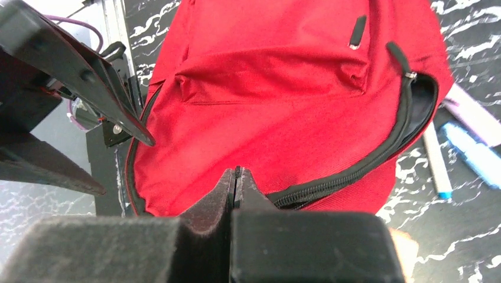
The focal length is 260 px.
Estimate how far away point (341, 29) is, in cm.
28.8
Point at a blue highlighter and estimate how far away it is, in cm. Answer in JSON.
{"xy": [479, 156], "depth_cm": 27.4}
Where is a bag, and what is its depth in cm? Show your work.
Position in the image: (299, 85)
Edge pixels: (145, 107), (436, 107)
Size in pixels = 436 − 145 = 291 px
Physical size ≈ 30.3 cm
Depth = focal length × physical size / size in pixels = 260 × 30.3 / 291 = 27.1 cm
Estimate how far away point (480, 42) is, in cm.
32.0
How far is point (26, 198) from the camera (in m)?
0.477
